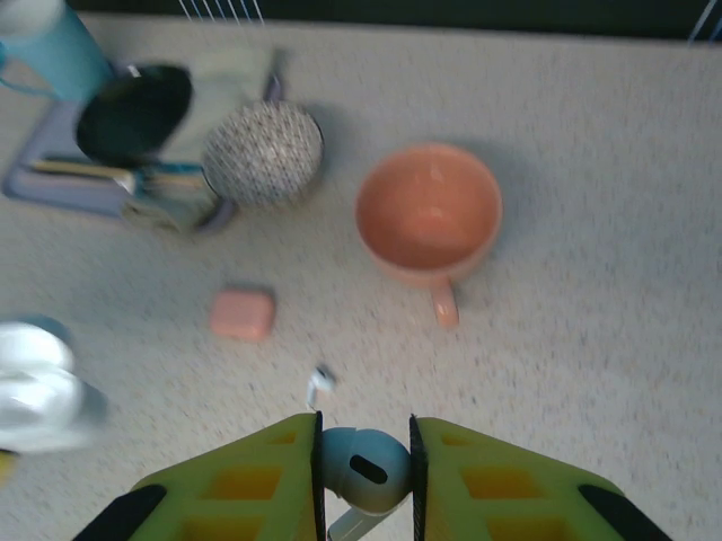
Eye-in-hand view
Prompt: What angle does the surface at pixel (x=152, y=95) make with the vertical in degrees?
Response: 87 deg

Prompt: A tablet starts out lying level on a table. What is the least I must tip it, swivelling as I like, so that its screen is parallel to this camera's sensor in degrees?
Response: 25 deg

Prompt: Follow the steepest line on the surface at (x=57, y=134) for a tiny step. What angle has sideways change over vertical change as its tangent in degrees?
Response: 89 deg

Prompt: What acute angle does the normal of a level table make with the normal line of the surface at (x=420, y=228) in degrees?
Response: 8 deg

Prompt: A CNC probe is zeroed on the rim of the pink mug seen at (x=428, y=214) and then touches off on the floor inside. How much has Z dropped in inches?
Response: 3 in

